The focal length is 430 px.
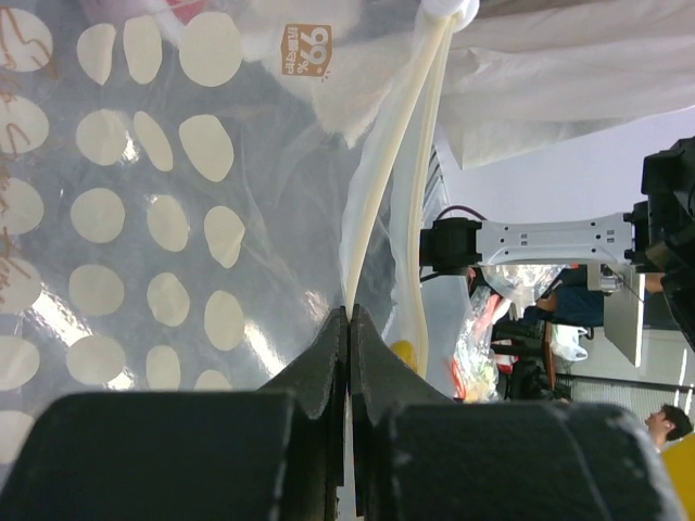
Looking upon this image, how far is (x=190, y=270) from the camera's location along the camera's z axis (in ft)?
0.97

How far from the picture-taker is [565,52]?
39.0cm

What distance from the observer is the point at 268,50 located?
288 millimetres

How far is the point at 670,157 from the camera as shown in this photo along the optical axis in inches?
11.66

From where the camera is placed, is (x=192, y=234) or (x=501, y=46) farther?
(x=501, y=46)

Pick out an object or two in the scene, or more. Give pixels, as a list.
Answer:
- cream zipper strip [375,197]
- clear dotted bag [162,218]

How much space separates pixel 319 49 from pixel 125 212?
6.78 inches

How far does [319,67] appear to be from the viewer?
0.29 meters

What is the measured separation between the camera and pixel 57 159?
26.4 centimetres

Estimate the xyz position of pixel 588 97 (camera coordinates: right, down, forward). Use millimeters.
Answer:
(212, -150, 382)

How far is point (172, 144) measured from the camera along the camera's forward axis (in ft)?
0.93

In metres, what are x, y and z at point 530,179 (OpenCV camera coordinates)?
(0.353, -0.165, 0.847)

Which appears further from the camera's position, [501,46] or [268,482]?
[501,46]

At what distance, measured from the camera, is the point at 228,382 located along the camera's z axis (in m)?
0.30

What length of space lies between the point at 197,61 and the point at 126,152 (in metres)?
0.07

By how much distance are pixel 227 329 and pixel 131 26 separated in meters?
0.20

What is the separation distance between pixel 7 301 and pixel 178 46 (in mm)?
188

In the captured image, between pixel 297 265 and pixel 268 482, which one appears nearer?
pixel 268 482
